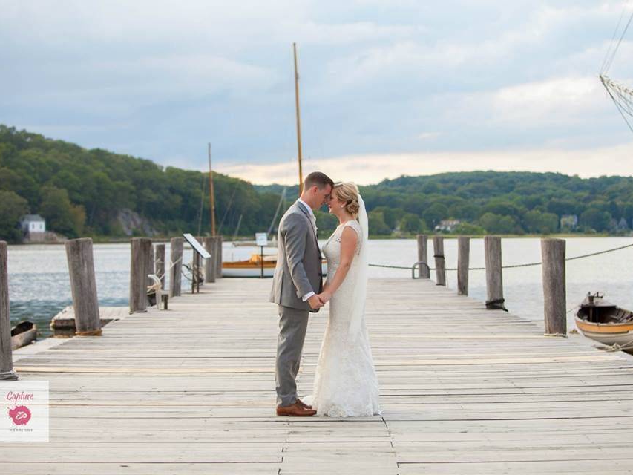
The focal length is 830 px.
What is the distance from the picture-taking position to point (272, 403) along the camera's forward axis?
616 centimetres

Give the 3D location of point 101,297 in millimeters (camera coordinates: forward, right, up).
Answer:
(38264, -9915, -2788)

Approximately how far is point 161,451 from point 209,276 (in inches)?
608

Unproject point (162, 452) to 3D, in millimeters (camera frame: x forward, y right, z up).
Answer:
(4789, -891, -1241)

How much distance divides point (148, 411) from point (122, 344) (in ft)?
12.2

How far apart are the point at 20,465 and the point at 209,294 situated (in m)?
12.2

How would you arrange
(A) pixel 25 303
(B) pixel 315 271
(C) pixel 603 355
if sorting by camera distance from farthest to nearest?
(A) pixel 25 303 → (C) pixel 603 355 → (B) pixel 315 271

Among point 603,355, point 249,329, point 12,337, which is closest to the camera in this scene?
point 603,355

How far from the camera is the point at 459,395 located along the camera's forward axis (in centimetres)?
642

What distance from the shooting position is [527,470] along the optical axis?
14.4 feet

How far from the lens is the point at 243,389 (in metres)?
6.75

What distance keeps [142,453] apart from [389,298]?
10.5 m

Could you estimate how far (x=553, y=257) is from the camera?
31.7 ft

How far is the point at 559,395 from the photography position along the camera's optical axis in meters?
6.31

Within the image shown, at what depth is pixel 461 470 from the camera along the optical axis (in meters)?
4.42

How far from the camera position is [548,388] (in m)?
6.60

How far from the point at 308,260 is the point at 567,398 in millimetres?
2275

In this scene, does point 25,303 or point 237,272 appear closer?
point 237,272

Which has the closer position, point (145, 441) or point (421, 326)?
point (145, 441)

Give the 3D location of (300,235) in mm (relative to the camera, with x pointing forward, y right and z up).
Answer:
(5542, -104, 12)

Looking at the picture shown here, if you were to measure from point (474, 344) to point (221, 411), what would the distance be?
421 centimetres

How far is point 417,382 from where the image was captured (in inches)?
275

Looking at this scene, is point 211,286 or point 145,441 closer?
point 145,441
